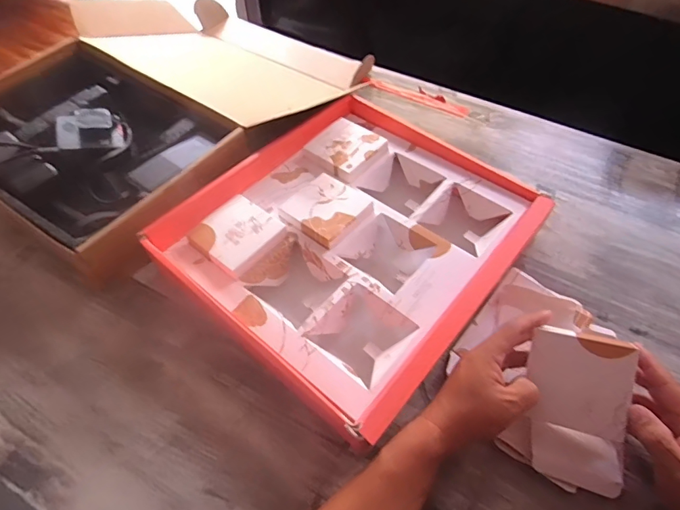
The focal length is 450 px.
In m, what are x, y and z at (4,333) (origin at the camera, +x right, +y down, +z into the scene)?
(-0.389, 0.091, 0.536)

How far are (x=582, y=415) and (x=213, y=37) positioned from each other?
897 millimetres

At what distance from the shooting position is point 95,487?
43.8cm

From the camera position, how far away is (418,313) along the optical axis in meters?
0.487

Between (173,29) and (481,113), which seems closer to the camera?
(481,113)

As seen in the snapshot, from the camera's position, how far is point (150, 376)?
503 mm

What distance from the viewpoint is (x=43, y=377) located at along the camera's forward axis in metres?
0.503

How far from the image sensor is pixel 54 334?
0.532 meters

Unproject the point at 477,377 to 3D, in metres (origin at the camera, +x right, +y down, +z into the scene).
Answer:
(0.122, 0.108, 0.394)

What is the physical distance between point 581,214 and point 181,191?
53.9cm

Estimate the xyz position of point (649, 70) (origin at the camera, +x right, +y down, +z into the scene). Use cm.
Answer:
(69.7, -41.5, 99.3)

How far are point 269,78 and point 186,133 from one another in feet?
0.859

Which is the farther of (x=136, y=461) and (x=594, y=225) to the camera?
(x=594, y=225)

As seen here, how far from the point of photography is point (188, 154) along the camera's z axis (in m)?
0.611

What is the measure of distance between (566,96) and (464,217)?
874mm

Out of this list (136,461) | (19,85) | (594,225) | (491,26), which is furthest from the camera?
(491,26)

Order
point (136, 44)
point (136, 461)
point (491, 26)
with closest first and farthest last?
1. point (136, 461)
2. point (136, 44)
3. point (491, 26)

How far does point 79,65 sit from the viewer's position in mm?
692

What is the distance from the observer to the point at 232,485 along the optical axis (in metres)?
0.438

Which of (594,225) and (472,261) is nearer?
(472,261)

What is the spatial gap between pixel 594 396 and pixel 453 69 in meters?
1.291

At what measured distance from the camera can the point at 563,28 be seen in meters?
1.047

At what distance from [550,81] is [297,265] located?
1.034 m
